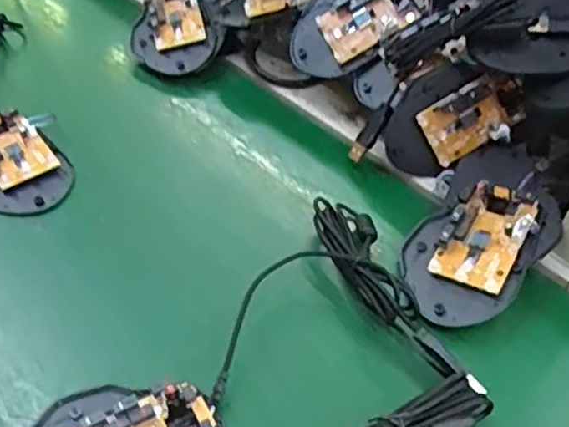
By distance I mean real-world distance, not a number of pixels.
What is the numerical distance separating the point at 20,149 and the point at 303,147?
21.9 centimetres

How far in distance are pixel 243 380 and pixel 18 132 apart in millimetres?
255

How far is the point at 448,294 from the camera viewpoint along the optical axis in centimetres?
39.6

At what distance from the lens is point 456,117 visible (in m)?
0.454

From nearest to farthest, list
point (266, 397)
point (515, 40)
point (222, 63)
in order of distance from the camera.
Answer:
point (266, 397) → point (515, 40) → point (222, 63)

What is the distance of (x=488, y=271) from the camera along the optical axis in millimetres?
393

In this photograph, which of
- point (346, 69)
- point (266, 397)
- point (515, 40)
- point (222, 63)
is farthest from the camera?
point (222, 63)

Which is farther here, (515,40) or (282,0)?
(282,0)

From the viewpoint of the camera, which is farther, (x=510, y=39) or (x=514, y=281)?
(x=510, y=39)

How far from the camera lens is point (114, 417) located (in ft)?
1.067

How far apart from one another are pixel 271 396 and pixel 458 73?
0.252 meters

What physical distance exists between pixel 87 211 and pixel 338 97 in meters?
0.229

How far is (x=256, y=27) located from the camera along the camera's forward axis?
56.6 centimetres

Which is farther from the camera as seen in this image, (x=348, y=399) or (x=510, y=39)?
(x=510, y=39)

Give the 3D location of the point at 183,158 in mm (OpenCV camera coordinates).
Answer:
(-76, -41, 479)

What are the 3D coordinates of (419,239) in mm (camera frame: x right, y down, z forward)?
(88, 17, 426)

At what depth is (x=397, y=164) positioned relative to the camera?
471mm

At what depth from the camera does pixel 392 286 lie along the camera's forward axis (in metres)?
0.385

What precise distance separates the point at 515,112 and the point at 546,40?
51 mm

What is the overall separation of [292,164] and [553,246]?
0.193 m

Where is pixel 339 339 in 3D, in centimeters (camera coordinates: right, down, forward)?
(3.3, 7.7, 39.6)

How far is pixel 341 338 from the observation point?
0.397 meters

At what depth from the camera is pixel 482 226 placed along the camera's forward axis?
41.7 cm
